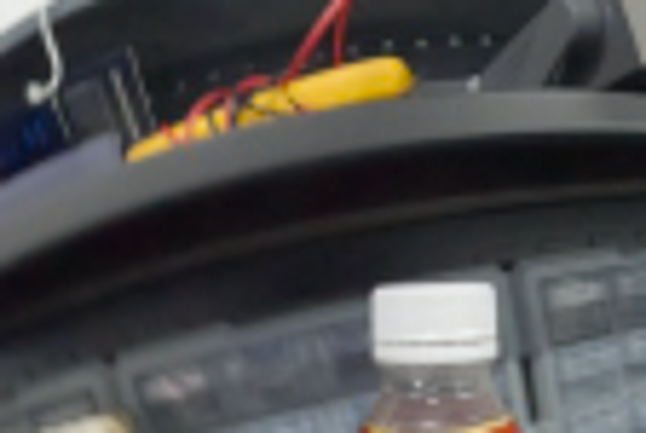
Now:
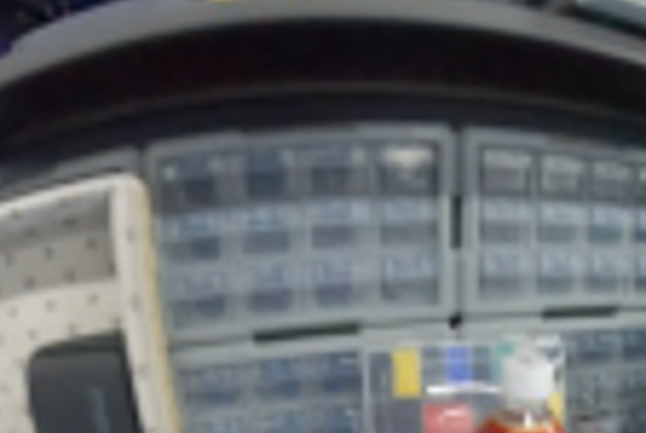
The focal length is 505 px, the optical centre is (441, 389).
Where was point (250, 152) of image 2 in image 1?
[248, 350]
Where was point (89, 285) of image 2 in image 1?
out of view
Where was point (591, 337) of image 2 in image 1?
out of view
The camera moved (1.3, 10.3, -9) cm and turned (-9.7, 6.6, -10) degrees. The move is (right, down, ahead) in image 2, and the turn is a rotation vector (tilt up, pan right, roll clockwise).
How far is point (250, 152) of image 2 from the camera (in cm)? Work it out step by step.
Match in image 1: (248, 350)
Lens distortion: too large to triangulate
Estimated depth ≈ 38.1 cm
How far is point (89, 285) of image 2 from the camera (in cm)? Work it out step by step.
Match in image 1: out of view, so can't triangulate
Estimated depth ≈ 35.7 cm
